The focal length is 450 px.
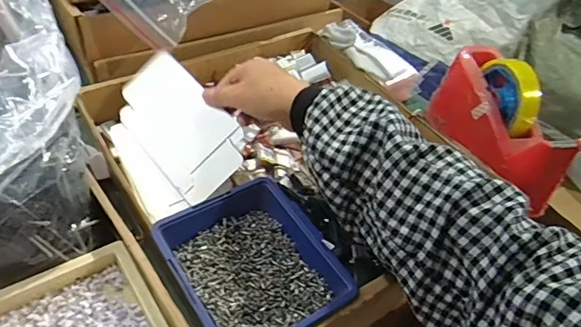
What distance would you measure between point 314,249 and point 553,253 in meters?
0.18

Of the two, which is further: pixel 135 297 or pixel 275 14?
pixel 275 14

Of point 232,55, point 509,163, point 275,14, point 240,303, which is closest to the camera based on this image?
point 240,303

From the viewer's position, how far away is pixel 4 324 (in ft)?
1.16

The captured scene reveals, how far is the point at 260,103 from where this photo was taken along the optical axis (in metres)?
0.42

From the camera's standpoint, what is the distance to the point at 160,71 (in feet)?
1.66

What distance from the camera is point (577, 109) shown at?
120.6 centimetres

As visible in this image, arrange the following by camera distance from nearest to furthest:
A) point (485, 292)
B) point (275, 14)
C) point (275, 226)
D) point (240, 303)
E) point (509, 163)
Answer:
point (485, 292) < point (240, 303) < point (275, 226) < point (509, 163) < point (275, 14)

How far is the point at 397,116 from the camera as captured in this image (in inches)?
14.00

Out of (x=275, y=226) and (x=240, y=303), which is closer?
(x=240, y=303)

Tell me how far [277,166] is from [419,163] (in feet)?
0.64

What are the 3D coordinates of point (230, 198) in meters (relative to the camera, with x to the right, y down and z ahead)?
(-0.055, 0.032, 0.412)

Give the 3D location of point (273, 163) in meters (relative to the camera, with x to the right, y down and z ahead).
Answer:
(-0.019, 0.000, 0.499)

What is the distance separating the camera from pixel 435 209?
0.32m

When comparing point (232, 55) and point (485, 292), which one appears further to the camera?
point (232, 55)

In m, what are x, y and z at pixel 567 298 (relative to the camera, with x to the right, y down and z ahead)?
(0.152, 0.075, 0.253)

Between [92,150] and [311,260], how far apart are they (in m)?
0.27

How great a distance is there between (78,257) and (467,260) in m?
0.32

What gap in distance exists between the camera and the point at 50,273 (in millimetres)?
377

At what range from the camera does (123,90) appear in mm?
509

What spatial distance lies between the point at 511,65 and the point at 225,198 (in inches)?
13.98

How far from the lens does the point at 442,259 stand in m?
0.32

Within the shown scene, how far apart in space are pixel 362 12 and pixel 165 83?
1.37 m
